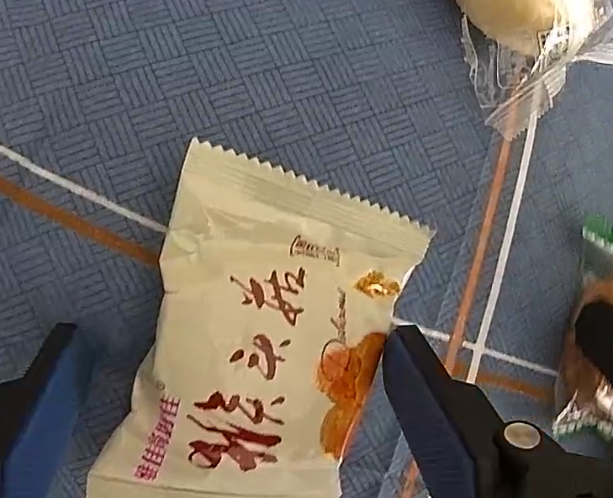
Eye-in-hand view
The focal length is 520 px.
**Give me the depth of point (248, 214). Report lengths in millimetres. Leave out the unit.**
115

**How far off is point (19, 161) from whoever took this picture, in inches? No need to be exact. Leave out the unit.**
4

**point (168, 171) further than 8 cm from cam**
yes

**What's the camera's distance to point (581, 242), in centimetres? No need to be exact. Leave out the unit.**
17

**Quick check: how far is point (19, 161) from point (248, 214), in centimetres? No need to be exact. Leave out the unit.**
6

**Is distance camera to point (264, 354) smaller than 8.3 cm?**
no

